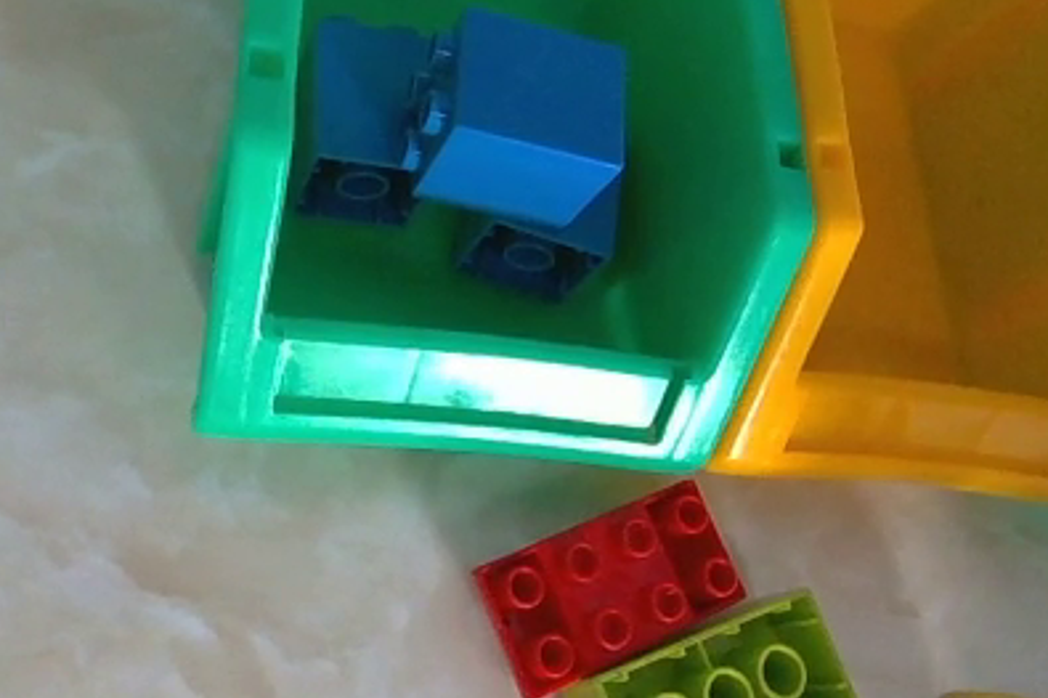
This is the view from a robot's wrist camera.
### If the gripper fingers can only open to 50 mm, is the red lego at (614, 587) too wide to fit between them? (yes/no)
no

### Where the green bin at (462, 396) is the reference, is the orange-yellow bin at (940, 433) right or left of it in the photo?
right

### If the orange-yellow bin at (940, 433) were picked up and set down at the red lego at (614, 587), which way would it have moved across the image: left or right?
left

